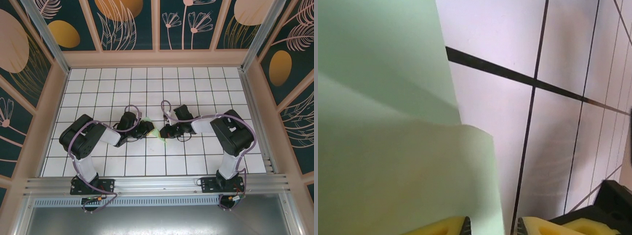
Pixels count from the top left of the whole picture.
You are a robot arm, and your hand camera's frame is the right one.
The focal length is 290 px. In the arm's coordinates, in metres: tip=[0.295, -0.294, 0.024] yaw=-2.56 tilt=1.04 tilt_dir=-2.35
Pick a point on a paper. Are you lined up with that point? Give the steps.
Paper: at (353, 131)
Where the gripper would land if lowered vertically: (454, 214)
Offset right in the picture ≈ -0.033 m
Offset up in the picture ≈ 0.039 m
Picture right, in the arm's axes = (cos(yaw), sin(yaw)) = (cos(-2.56), sin(-2.56)) = (-0.836, -0.549)
Picture up, in the arm's axes = (-sin(yaw), cos(yaw)) = (0.549, -0.836)
Move = offset right × picture right + offset up × picture up = -0.033 × (-0.836, -0.549) + 0.039 × (0.549, -0.836) = (0.049, -0.014) m
Goal = tip + move = (0.295, -0.294) + (0.049, -0.014) = (0.344, -0.308) m
Distance to move = √(0.049² + (-0.014)²) = 0.051 m
Lined up (within 0.02 m)? 0.051 ≥ 0.02, so no
